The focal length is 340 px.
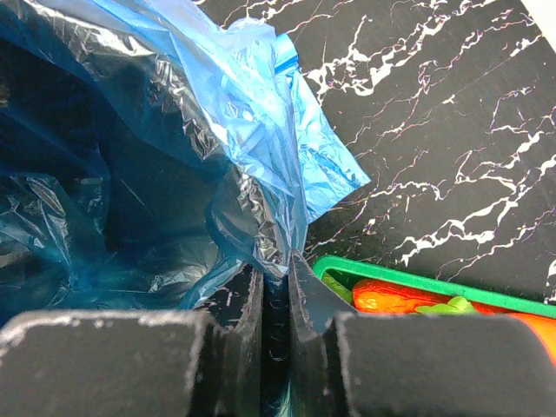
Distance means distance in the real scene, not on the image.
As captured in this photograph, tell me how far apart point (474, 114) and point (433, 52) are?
8.5 cm

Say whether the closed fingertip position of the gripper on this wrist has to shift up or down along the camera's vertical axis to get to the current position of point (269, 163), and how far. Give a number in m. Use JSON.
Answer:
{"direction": "up", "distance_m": 0.035}

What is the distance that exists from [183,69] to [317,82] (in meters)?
0.301

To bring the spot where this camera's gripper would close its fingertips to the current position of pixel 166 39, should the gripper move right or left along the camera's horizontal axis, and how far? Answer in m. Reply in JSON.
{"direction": "left", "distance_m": 0.034}

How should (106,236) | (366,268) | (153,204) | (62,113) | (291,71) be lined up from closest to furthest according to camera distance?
1. (62,113)
2. (153,204)
3. (106,236)
4. (366,268)
5. (291,71)

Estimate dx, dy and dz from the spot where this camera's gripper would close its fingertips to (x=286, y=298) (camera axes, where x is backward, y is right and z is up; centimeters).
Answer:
(4.0, 0.3, -0.8)

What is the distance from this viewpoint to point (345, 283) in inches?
14.14

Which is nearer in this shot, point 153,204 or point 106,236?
point 153,204

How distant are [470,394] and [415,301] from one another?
0.332 metres

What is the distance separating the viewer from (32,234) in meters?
0.223

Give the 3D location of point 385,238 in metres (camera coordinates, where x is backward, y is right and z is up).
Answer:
(-0.384, 0.117, -0.030)

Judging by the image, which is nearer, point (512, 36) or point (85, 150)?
point (85, 150)

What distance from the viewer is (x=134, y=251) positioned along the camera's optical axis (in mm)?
256

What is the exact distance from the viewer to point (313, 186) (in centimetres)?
36.6

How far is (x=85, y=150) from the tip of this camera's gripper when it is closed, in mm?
144

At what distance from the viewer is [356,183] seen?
38.0 centimetres

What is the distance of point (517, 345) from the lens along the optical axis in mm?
32

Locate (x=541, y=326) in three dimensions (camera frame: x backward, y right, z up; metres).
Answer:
(-0.313, 0.242, -0.106)

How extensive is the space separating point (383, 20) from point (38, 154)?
36.7 cm

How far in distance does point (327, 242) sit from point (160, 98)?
29.6 centimetres

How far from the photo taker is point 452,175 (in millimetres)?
384

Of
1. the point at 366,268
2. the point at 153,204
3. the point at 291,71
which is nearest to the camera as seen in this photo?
the point at 153,204

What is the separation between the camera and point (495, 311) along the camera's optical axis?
0.333 meters

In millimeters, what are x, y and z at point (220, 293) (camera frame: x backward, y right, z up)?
(-94, -17, -22)

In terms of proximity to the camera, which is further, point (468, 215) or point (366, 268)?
point (468, 215)

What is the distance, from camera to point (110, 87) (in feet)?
0.384

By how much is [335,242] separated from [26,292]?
282mm
